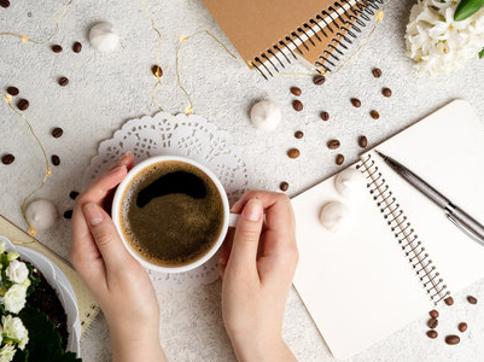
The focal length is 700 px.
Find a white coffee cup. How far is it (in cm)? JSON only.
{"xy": [118, 208], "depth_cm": 55.0}
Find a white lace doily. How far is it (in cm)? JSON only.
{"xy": [185, 145], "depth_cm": 60.5}
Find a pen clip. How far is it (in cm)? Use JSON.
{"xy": [467, 232], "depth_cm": 61.8}
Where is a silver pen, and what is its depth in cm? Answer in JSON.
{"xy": [447, 206], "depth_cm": 61.3}
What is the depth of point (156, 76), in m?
0.61
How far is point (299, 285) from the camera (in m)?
0.61
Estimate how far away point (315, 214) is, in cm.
61.3
